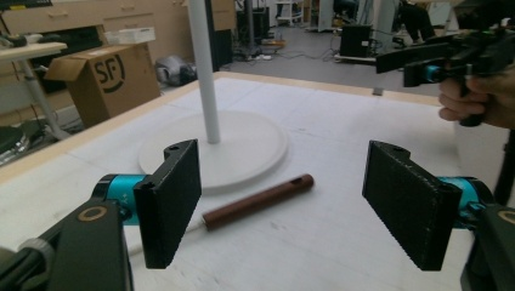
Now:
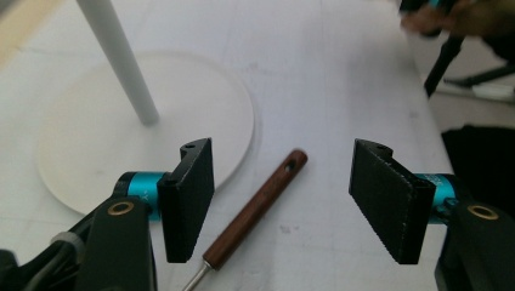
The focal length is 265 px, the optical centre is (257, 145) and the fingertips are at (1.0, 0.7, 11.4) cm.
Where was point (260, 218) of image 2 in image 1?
[257, 212]
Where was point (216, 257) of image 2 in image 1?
[212, 217]
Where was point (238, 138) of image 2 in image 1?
[266, 161]
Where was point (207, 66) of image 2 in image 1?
[266, 122]
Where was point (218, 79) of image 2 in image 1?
[270, 129]
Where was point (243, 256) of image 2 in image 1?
[233, 231]
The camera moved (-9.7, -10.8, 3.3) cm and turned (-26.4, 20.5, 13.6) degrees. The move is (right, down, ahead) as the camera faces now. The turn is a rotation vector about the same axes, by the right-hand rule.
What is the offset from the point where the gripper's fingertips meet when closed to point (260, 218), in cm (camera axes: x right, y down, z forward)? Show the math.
Same point in image 1: (257, 212)
Lens distortion: small
Corrected for the turn = (257, 212) rotated by (26.4, -20.5, -13.6) degrees = (159, 98)
Disparity in y = 98 − 218 = -120 px
Pixels from centre = 98 − 145 = -47 px
Depth = (focal length × move down − pixels from centre × move ahead) ÷ disparity = (265 × (-10.8) − (-47) × 3.3) ÷ (-120) = (-2862 − (-155.1)) ÷ (-120) = -2706.9 ÷ (-120) = 22.6 cm
Right of the camera = (x − centre x) × depth ÷ focal length = (260 − 257) × 22.6 ÷ 265 = 0.3 cm
Down from the camera = (y − centre y) × depth ÷ focal length = (218 − 145) × 22.6 ÷ 265 = 6.2 cm
Offset = (right, down, depth) − fingertips = (0.3, 6.2, 22.6) − (1.0, 0.7, 11.4) = (-0.7, 5.5, 11.2) cm
If I closed now, would that point be between the fingertips? no
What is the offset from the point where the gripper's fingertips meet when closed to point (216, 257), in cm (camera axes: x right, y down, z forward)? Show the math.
Same point in image 1: (212, 217)
Lens distortion: small
Corrected for the turn = (212, 217) rotated by (26.4, -20.5, -13.6) degrees = (111, 115)
Disparity in y = 115 − 257 = -142 px
Pixels from centre = 115 − 145 = -30 px
Depth = (focal length × move down − pixels from centre × move ahead) ÷ disparity = (265 × (-10.8) − (-30) × 3.3) ÷ (-142) = (-2862 − (-99)) ÷ (-142) = -2763 ÷ (-142) = 19.5 cm
Right of the camera = (x − centre x) × depth ÷ focal length = (216 − 257) × 19.5 ÷ 265 = -3.0 cm
Down from the camera = (y − centre y) × depth ÷ focal length = (257 − 145) × 19.5 ÷ 265 = 8.2 cm
Offset = (right, down, depth) − fingertips = (-3.0, 8.2, 19.5) − (1.0, 0.7, 11.4) = (-4.0, 7.5, 8.1) cm
If I closed now, would that point be between the fingertips? no
